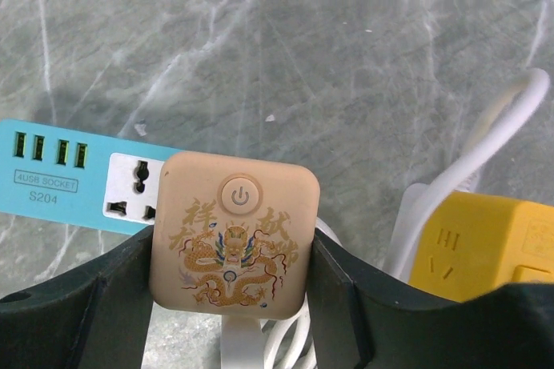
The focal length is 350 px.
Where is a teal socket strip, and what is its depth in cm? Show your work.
Pixel: (50, 172)
Edges: (71, 224), (87, 133)
Apparent span = sqrt((87 - 71)^2 + (224 - 133)^2) = 92 px
True span: about 4.8 cm
Distance from the camera = focal length * true span / apparent span = 350 * 4.8 / 92 = 18.3 cm
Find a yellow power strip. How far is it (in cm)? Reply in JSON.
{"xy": [494, 241], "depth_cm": 12.8}
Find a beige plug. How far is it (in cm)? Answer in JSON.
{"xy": [234, 232], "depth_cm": 11.7}
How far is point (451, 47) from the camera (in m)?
0.202
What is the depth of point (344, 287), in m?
0.082
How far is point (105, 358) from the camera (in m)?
0.092
